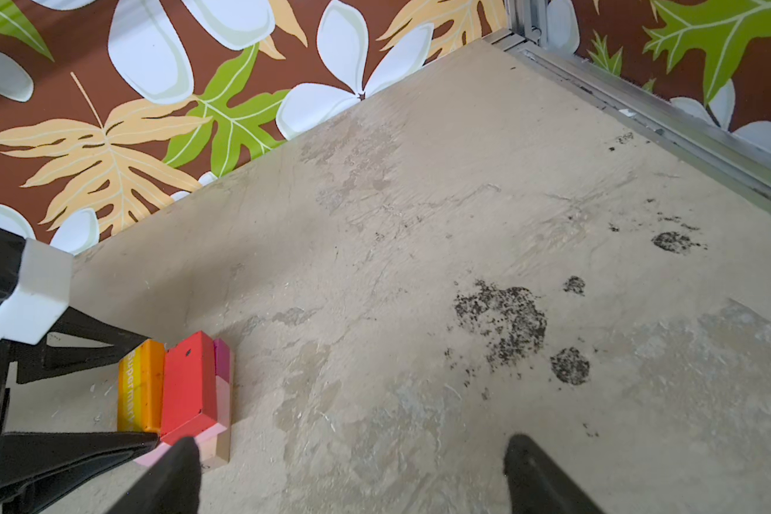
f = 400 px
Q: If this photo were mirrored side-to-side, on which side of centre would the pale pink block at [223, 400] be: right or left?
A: right
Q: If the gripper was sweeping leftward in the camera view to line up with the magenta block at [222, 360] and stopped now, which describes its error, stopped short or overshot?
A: stopped short
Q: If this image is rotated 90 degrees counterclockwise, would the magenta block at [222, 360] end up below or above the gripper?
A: below
